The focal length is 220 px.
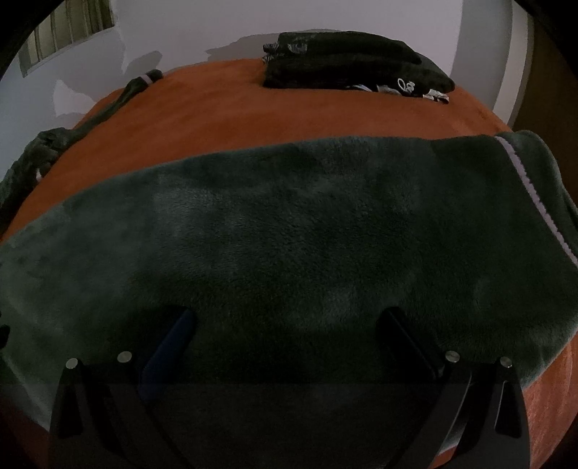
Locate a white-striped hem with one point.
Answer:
[536, 200]

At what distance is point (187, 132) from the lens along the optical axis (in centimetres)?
24.1

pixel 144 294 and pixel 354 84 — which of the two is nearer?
pixel 144 294

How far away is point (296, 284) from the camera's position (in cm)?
11.7

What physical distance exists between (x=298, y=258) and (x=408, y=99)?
0.360 metres

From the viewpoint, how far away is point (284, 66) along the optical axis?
0.296 meters

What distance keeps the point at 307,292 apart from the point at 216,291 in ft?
0.164

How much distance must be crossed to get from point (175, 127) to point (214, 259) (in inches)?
9.75

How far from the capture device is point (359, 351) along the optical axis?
0.096 metres

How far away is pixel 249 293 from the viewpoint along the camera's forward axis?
116 millimetres

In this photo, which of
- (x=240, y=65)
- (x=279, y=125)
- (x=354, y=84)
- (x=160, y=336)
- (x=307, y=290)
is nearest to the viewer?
(x=160, y=336)

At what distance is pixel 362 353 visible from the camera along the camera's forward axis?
95 mm

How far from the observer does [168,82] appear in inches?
16.59

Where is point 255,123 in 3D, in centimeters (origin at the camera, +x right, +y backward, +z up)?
(-4.0, -23.2, 14.1)

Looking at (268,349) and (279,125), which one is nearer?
(268,349)

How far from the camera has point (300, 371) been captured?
3.71 inches

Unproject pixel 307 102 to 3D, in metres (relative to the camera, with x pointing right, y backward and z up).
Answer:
(0.024, -0.257, 0.190)
